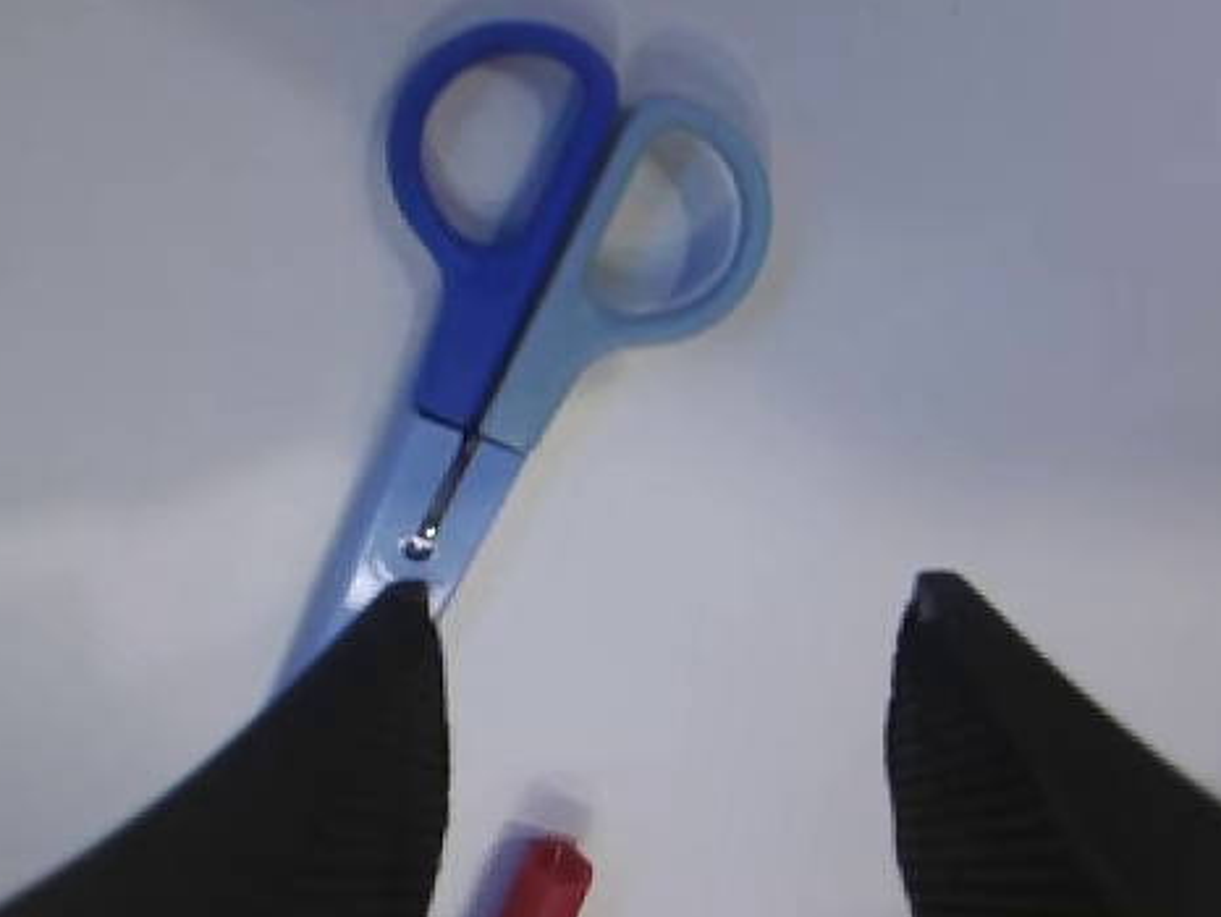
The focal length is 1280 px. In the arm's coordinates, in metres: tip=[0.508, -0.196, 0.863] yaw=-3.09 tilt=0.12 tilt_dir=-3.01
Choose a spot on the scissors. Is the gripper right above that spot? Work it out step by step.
Scissors: pixel (501, 315)
Going straight down, the gripper lands at: (600, 334)
Error right in the picture ≈ -0.014 m
Error up in the picture ≈ 0.004 m
Picture right, in the arm's axes = (cos(yaw), sin(yaw)) = (cos(-3.09), sin(-3.09)) = (-0.999, -0.052)
Picture up, in the arm's axes = (-sin(yaw), cos(yaw)) = (0.052, -0.999)
Move = error right · picture right + error up · picture up = -0.014 · (-0.999, -0.052) + 0.004 · (0.052, -0.999) = (0.014, -0.003) m
New position = tip + move = (0.508, -0.196) + (0.014, -0.003) = (0.522, -0.199) m
Length of the move = √(0.014² + (-0.003)²) = 0.014 m
Lined up (within 0.02 m)? 0.014 < 0.02, so yes
